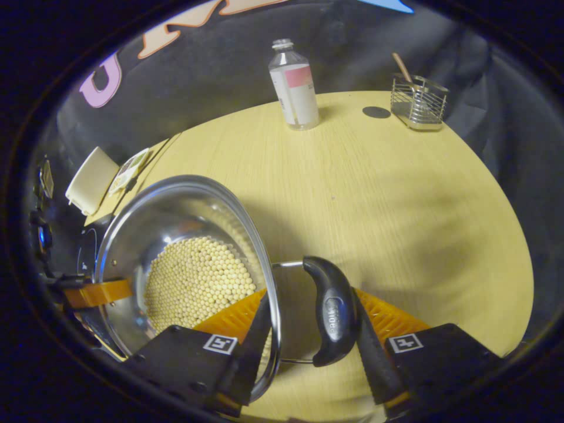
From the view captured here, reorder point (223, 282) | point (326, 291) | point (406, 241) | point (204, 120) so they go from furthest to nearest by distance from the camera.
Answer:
point (204, 120) > point (223, 282) > point (406, 241) > point (326, 291)

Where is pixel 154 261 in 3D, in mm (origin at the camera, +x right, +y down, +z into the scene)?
(-195, 80, 227)

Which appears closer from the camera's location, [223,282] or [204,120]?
[223,282]

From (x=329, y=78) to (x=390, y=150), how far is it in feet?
0.94

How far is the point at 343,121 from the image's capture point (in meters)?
0.29

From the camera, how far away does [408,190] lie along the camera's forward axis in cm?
18.4

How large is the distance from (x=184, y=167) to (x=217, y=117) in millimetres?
222

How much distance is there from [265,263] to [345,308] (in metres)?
0.06

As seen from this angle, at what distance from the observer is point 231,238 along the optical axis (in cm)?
19.5

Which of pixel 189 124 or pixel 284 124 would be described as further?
pixel 189 124

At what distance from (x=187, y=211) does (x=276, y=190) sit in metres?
0.11

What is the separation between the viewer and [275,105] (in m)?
0.39

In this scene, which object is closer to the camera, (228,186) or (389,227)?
(389,227)

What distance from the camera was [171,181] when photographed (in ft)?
0.59

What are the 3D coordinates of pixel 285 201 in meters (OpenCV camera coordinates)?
(0.004, -0.014, 0.220)

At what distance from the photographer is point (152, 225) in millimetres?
217

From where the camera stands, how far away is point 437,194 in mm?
169

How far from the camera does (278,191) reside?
9.12 inches

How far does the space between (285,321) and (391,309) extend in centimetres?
9.8

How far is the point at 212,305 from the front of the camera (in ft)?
0.56

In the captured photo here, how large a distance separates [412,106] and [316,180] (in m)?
0.21

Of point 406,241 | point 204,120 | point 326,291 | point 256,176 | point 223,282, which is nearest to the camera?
point 326,291

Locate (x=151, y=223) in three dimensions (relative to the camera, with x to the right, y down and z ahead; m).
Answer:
(-0.184, 0.017, 0.216)
